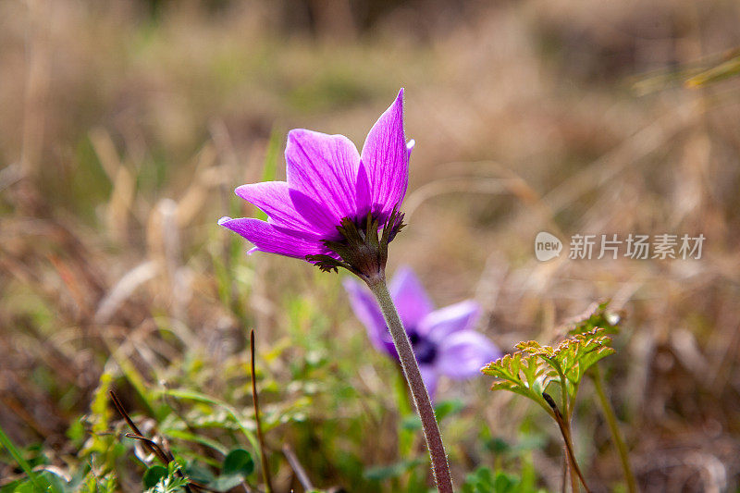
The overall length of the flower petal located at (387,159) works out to 1.2 inches.
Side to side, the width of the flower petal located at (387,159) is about 0.5 inches.
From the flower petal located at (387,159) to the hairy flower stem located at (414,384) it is 2.3 inches.
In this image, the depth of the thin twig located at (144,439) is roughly 10.5 inches.
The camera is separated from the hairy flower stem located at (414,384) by 9.9 inches.
